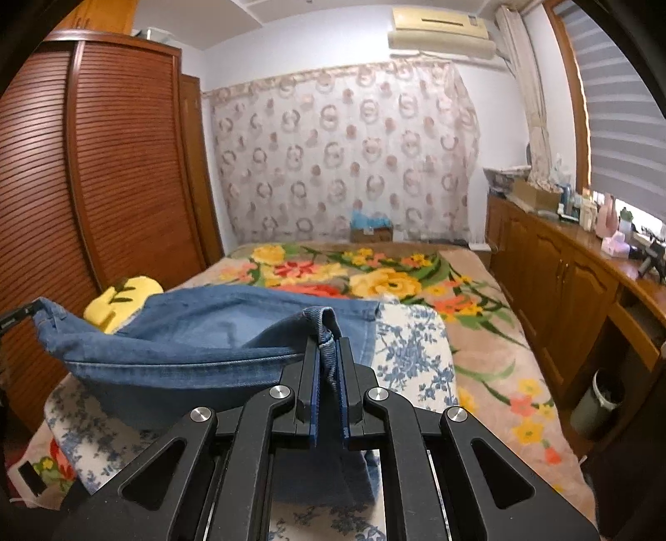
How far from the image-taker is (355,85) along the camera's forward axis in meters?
1.633

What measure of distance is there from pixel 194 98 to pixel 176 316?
233.2 cm

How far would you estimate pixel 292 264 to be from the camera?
4.500 ft

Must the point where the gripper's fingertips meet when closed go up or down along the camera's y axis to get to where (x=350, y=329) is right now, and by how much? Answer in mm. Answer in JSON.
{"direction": "down", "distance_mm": 47}

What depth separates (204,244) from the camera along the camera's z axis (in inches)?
57.63

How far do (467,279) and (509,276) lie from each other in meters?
0.810

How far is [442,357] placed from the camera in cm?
32.5

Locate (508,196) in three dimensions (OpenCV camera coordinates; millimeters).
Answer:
(1324, -576, 1459)

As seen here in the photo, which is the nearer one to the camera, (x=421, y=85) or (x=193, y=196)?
(x=193, y=196)

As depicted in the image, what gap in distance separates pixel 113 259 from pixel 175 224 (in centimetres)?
45.4

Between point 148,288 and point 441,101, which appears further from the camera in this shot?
point 441,101

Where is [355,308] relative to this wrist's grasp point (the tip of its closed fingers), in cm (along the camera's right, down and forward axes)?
(5.0, 1.9, 31.1)

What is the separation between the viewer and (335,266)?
1301 millimetres

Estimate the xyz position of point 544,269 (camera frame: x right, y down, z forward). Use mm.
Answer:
(1208, -35, 1035)

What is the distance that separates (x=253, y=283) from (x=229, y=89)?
1919mm

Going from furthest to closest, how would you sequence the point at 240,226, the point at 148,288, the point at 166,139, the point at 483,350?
the point at 240,226
the point at 166,139
the point at 148,288
the point at 483,350

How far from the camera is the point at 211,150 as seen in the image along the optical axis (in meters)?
2.062

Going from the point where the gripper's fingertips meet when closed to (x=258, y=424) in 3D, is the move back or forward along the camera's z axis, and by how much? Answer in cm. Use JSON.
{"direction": "back", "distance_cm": 6.7}

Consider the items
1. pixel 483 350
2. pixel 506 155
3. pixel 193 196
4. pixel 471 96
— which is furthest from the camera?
pixel 506 155

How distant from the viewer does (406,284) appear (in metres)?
1.065

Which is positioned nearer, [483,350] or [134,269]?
[483,350]

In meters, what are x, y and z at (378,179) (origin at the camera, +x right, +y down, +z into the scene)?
(0.425, -0.780, 1.962)

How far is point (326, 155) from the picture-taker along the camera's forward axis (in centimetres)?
194.6

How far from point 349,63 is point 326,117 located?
0.543 m

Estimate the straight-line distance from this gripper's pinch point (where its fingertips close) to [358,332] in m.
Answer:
0.267

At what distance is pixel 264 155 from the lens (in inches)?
79.69

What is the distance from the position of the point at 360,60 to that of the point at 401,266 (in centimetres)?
172.3
